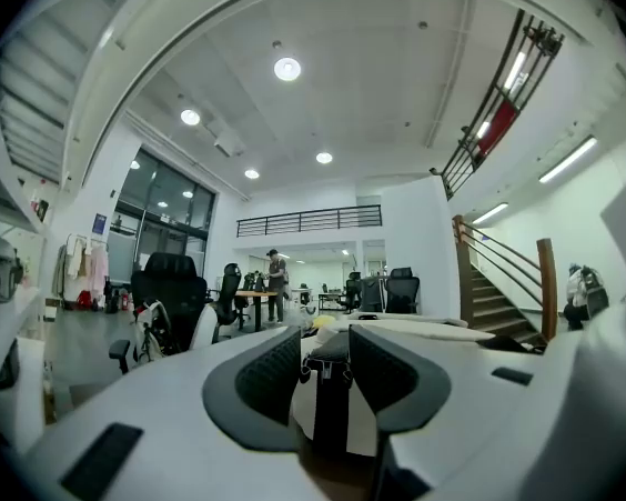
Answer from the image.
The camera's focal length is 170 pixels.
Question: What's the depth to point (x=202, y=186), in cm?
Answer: Its depth is about 554.6 cm.

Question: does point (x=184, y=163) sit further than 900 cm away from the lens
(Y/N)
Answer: N

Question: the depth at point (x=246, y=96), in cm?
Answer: The depth is 351.8 cm.

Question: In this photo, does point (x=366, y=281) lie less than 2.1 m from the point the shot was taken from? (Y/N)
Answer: N

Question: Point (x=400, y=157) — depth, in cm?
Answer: Roughly 532.6 cm.

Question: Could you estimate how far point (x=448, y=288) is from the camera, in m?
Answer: It's roughly 1.289 m from the lens.

